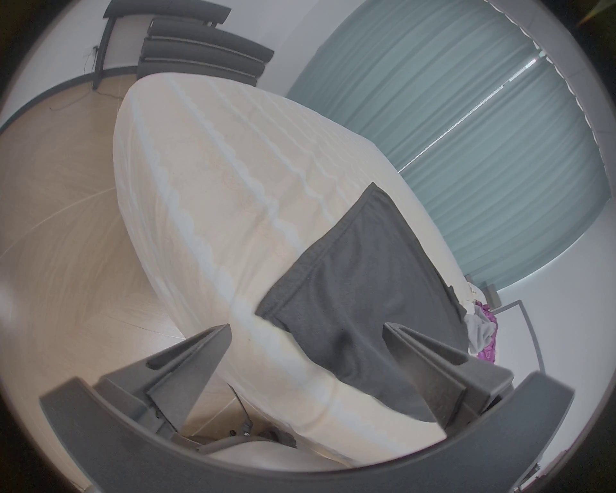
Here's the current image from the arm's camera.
The scene depth at the spot at (368, 256) is twenty-one centimetres.
The estimated depth of the spot at (284, 321) from the camera is eleven centimetres.
The straight-line distance between the spot at (333, 107) and the spot at (298, 170) is one hundred eighty-nine centimetres.
The distance from the camera to the spot at (188, 126) is fourteen centimetres.
The z-distance from the camera to the spot at (333, 107) is one hundred forty-six centimetres.
From the viewpoint of this photo, the spot at (458, 228) is one hundred twenty-seven centimetres away.
The spot at (298, 170) lies at roughly twenty-two centimetres from the camera.
